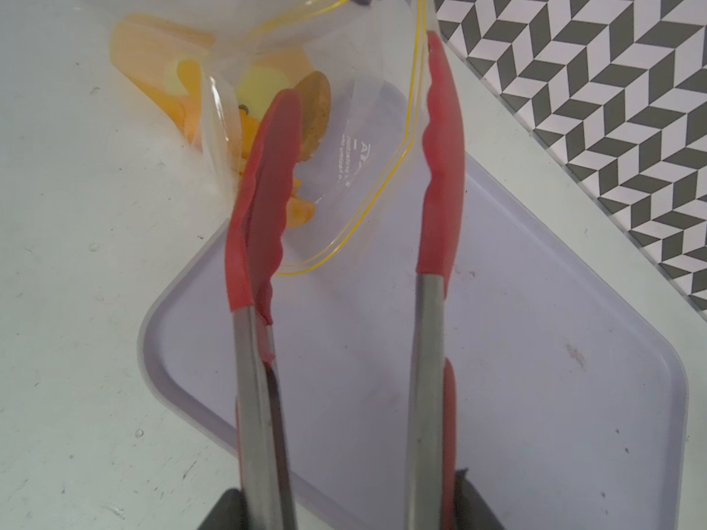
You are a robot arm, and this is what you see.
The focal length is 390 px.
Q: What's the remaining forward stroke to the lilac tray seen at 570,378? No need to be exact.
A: 20 cm
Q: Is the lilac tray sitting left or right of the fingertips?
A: right
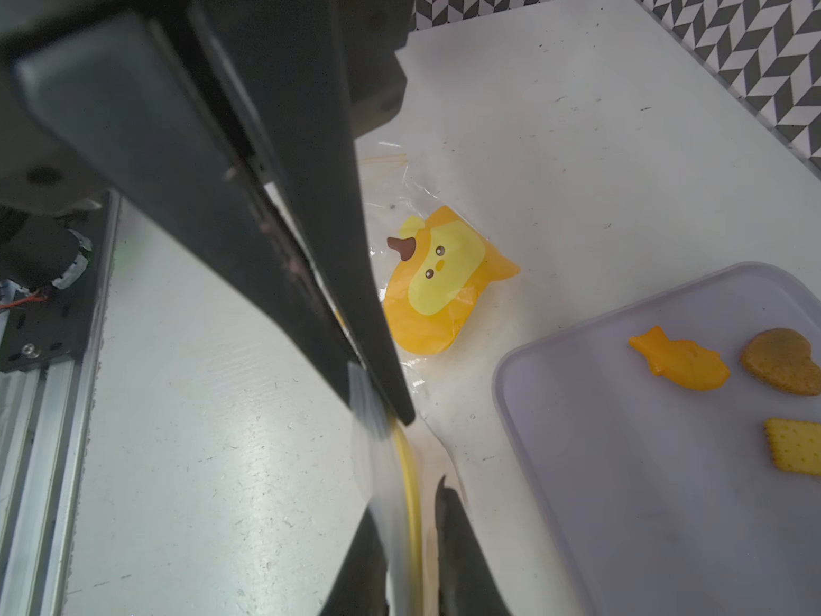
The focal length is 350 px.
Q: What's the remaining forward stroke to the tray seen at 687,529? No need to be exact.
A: 9 cm
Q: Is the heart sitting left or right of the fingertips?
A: right
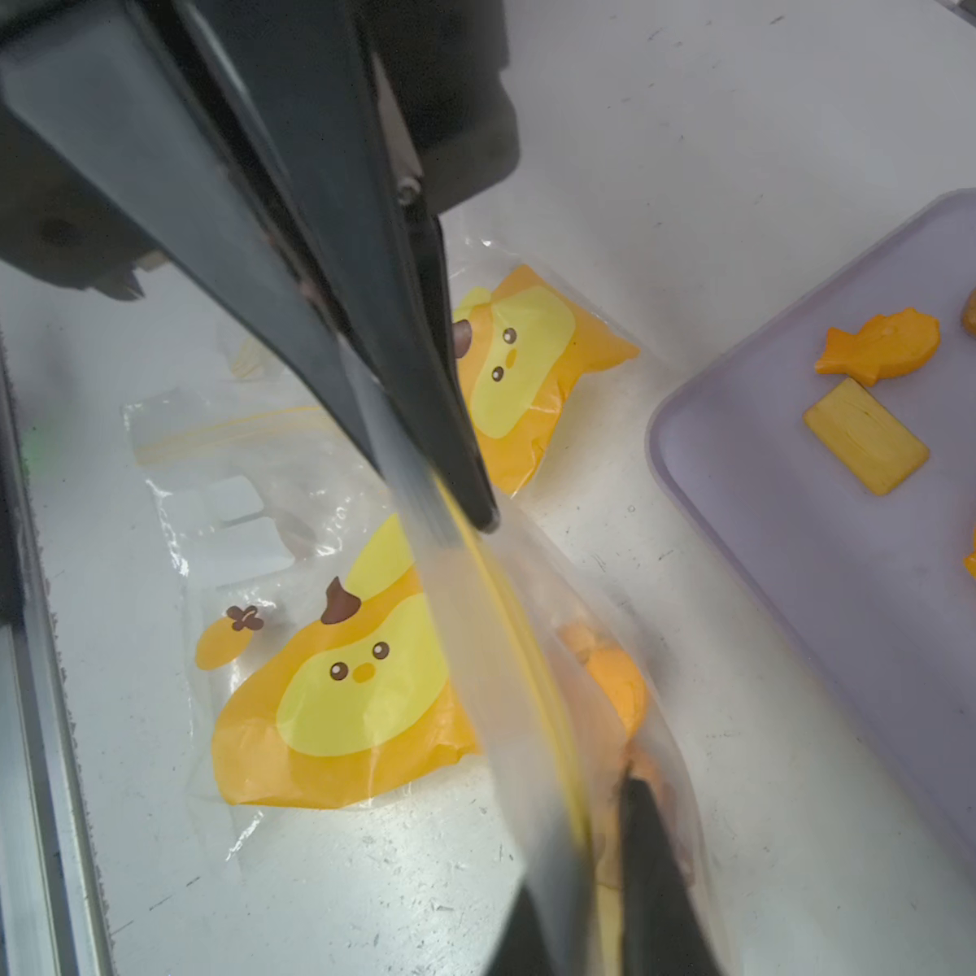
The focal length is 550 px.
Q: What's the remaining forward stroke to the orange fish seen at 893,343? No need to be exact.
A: 25 cm
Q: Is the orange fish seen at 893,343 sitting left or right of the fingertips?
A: right
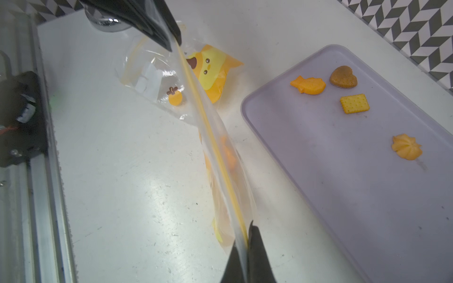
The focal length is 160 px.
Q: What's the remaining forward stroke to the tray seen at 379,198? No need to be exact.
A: 13 cm
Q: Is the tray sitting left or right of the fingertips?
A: right
